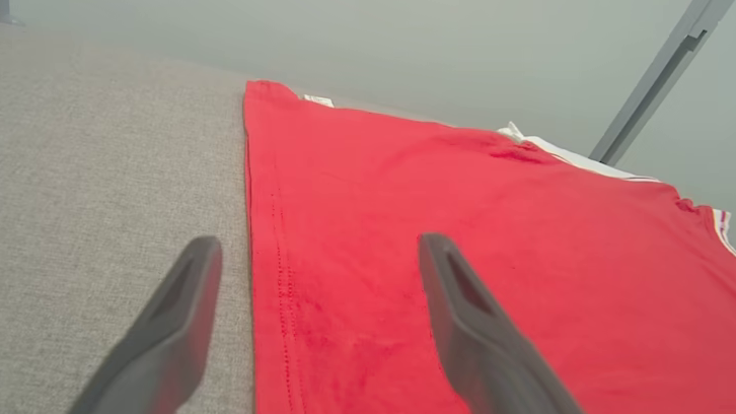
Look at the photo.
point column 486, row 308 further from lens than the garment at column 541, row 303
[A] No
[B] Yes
[A] No
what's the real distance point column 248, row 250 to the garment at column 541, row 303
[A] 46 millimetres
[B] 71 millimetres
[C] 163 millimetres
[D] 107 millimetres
[C] 163 millimetres
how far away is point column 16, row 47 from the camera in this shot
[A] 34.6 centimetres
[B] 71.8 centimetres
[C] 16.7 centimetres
[A] 34.6 centimetres
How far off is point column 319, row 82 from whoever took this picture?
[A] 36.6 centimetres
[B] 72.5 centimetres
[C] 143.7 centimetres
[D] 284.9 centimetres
[B] 72.5 centimetres
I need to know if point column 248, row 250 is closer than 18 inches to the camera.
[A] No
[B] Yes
[B] Yes
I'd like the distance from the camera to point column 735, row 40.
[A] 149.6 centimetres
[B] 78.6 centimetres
[B] 78.6 centimetres
